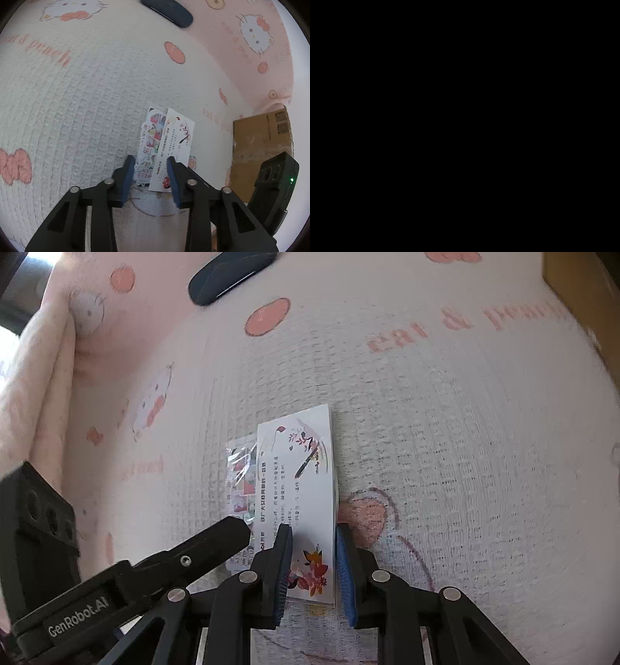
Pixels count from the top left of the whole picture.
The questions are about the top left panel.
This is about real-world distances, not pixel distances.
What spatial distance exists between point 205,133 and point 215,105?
0.317 feet

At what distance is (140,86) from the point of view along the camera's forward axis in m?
0.141

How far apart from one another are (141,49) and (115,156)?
15.5 cm

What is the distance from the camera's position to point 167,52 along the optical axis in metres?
0.183

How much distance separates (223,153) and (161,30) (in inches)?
12.40

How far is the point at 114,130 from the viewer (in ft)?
0.381

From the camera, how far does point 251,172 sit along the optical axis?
0.214 metres

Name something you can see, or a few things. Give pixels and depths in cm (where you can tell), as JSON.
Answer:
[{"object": "Hello Kitty blanket", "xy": [77, 87], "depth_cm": 9.9}, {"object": "brown cardboard box", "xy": [261, 140]}, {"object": "colourful sticker pack", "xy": [151, 140], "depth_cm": 13.9}]

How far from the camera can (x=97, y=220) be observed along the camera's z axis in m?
0.043

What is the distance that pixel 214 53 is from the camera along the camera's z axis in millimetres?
301

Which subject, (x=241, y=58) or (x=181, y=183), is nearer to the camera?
(x=181, y=183)

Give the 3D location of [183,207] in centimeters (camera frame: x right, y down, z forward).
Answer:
(2.0, 5.3, 6.6)

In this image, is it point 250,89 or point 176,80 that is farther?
point 250,89

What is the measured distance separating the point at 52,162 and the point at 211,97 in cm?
30.1

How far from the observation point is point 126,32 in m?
0.141

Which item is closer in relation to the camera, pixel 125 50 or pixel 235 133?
pixel 125 50

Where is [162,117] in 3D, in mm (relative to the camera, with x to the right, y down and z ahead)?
(13, -15, 153)

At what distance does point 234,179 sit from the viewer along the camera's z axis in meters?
0.249
